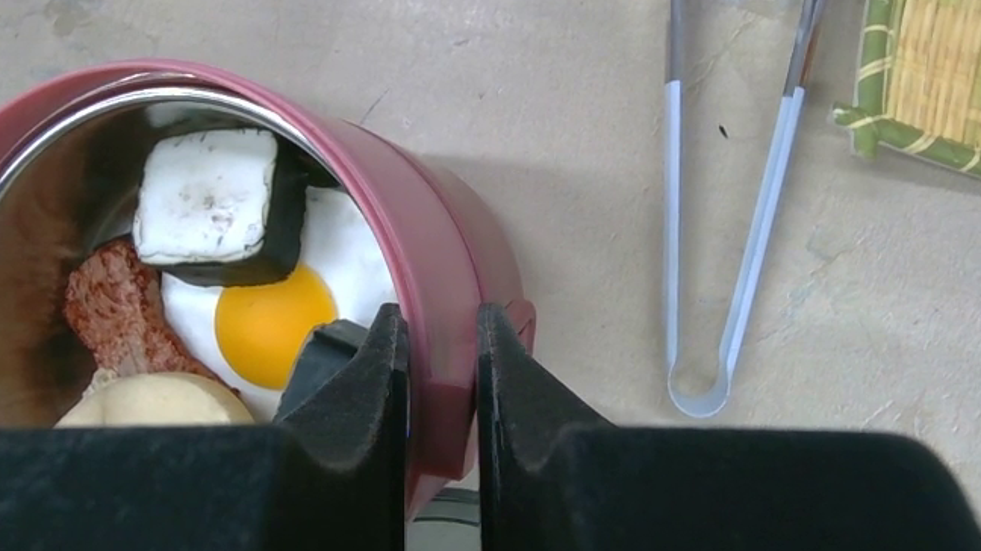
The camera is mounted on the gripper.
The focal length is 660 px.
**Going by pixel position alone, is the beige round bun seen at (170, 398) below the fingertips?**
Yes.

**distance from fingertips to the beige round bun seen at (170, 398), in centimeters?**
8 centimeters away.

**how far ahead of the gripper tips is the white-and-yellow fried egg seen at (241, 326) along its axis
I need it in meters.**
That'd be 0.03 meters.

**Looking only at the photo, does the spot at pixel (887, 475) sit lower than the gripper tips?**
Yes.

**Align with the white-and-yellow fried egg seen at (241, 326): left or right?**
left

